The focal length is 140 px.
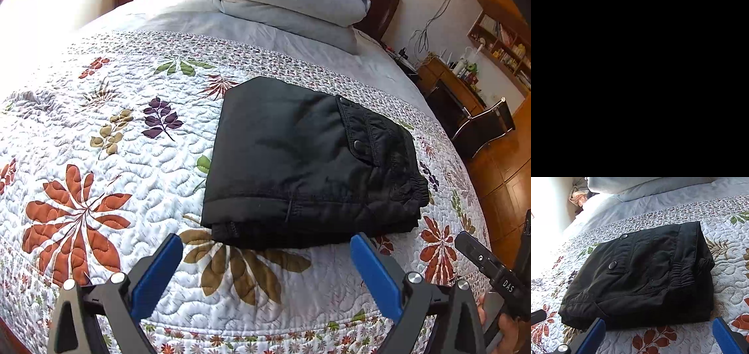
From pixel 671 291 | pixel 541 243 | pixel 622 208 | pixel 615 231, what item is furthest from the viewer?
pixel 541 243

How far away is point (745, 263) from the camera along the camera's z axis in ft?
0.738

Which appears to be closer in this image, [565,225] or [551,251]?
[551,251]

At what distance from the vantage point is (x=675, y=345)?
0.607 ft

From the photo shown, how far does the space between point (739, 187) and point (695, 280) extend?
0.719 metres

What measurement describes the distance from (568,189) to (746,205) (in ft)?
7.259

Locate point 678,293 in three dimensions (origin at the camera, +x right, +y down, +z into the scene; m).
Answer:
(0.050, 0.037, 0.178)

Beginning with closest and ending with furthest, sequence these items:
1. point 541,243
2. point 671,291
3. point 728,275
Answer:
point 671,291, point 728,275, point 541,243

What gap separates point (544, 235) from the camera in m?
1.408

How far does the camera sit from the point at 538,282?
610 millimetres

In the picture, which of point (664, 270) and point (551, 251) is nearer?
point (664, 270)

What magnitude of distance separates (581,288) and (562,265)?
43.9 centimetres

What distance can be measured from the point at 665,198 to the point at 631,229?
31.9 cm

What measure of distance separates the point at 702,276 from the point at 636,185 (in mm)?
855

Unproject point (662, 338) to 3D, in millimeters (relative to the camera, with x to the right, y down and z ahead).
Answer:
(33, 118, 204)

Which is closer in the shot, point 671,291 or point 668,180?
point 671,291

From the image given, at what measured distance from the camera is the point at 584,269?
322 mm

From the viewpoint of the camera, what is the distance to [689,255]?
20.9cm

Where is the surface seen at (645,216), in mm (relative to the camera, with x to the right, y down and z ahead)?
(20, -235, 650)

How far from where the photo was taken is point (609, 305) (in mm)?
210

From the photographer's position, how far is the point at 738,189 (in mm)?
514

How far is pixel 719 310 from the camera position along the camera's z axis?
0.628 feet

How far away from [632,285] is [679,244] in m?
0.104
